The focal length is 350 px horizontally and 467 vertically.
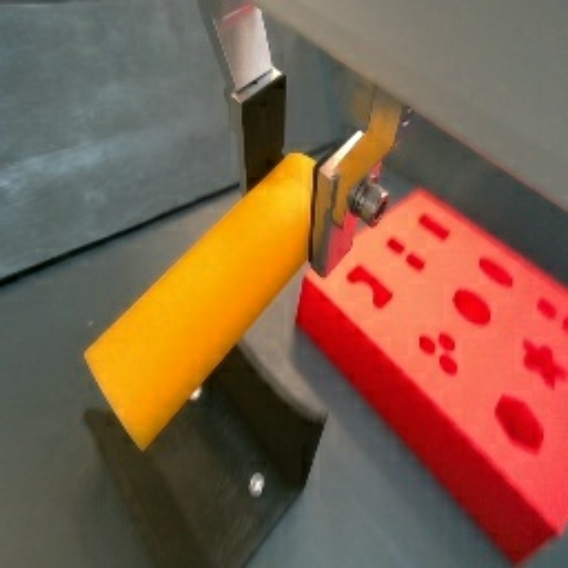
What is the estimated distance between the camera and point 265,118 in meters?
0.134

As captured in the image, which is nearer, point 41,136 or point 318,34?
point 318,34

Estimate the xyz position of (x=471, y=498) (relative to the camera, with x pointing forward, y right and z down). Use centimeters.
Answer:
(25.9, 14.7, 12.2)

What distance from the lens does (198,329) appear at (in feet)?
0.376

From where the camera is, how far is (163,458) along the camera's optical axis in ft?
0.821

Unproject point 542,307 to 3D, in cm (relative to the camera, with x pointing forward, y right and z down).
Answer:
(36.0, 27.8, 1.8)

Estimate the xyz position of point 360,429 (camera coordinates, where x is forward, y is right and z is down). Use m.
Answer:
(0.297, 0.071, 0.094)

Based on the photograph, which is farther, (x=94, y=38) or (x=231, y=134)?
(x=231, y=134)

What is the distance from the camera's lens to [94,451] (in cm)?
25.3

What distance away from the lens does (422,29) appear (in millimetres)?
59

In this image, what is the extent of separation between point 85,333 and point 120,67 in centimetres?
24.9

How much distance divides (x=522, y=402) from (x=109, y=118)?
459 millimetres

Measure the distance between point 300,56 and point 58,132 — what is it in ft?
1.284

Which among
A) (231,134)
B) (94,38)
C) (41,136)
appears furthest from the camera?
(231,134)

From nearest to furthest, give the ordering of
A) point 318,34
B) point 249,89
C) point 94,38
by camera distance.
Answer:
1. point 318,34
2. point 249,89
3. point 94,38

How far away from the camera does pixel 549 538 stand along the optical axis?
0.224 m

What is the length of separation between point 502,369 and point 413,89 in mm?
292

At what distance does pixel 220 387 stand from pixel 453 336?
20.7cm

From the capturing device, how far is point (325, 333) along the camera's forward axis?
0.328 metres

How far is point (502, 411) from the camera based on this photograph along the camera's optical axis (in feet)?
0.918

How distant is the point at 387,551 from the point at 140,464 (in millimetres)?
178

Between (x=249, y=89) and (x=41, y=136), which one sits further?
(x=41, y=136)

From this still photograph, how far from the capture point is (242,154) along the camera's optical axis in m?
0.135
